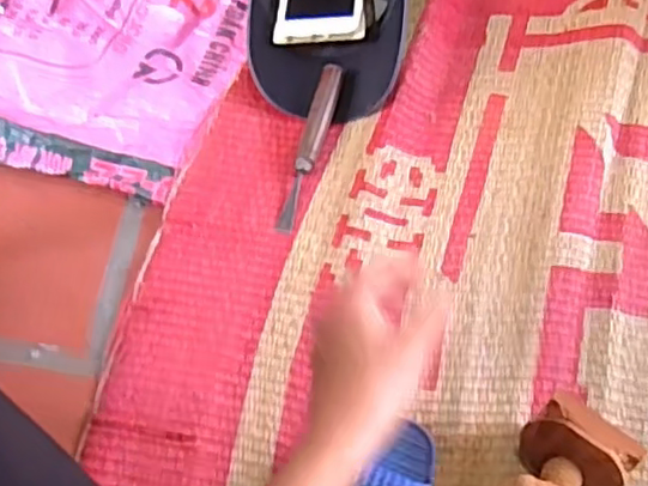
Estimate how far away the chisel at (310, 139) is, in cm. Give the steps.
Edge pixels: (336, 65), (282, 234)
Physical size ≈ 16.6 cm
Size in the image = √((336 - 282)² + (234 - 65)²) = 177 px
Focal length ≈ 770 px
Distance from the camera = focal length × physical size / size in the image = 770 × 16.6 / 177 = 72.2 cm
